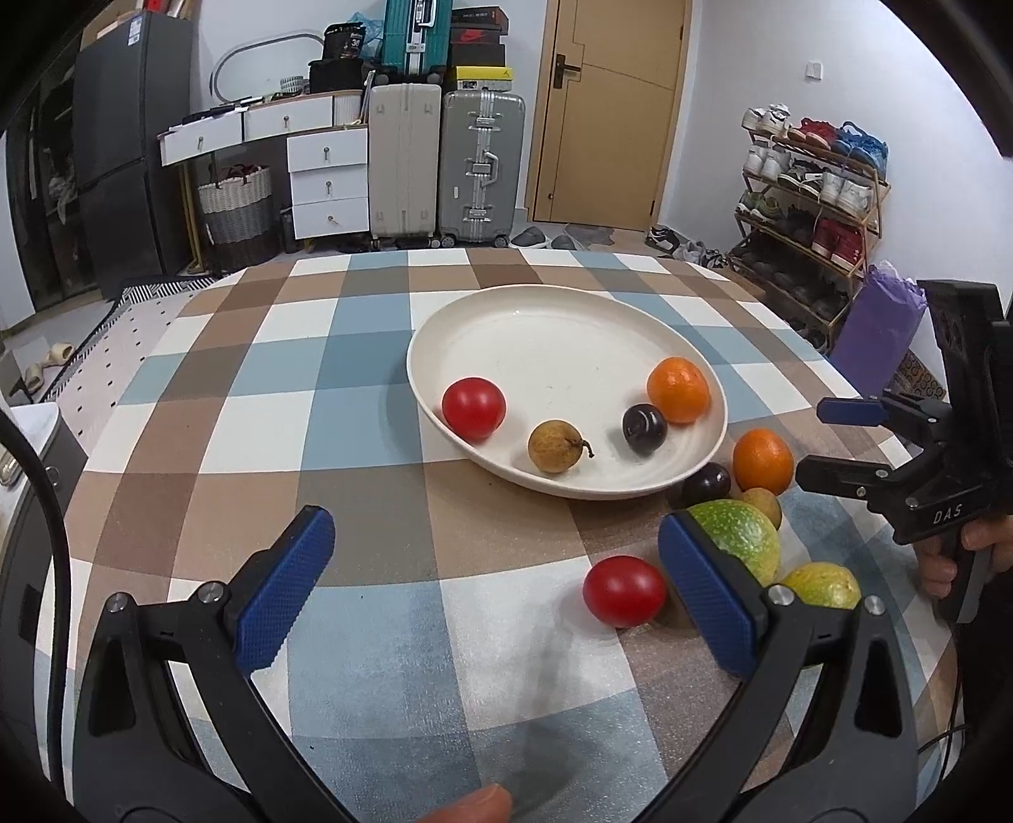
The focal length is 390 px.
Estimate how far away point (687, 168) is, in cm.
209.0
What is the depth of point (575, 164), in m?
2.13
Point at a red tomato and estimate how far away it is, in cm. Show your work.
Position in the image: (473, 408)
Opposite edges: (448, 386), (497, 428)
Span in pixels = sqrt((497 - 448)**2 + (428 - 386)**2) = 65 px
Real span ~ 3.5 cm
Distance from the camera = focal length * real span / span in pixels = 390 * 3.5 / 65 = 21.0 cm
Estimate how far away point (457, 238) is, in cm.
177.1
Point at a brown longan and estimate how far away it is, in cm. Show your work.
Position in the image: (554, 446)
Opposite edges: (535, 427), (574, 466)
Span in pixels = sqrt((574 - 535)**2 + (466 - 427)**2) = 55 px
Real span ~ 2.9 cm
Distance from the camera = focal length * real span / span in pixels = 390 * 2.9 / 55 = 20.6 cm
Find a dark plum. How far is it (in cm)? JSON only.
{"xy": [645, 427], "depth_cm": 21.6}
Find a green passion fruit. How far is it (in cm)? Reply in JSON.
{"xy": [737, 540], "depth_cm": 13.2}
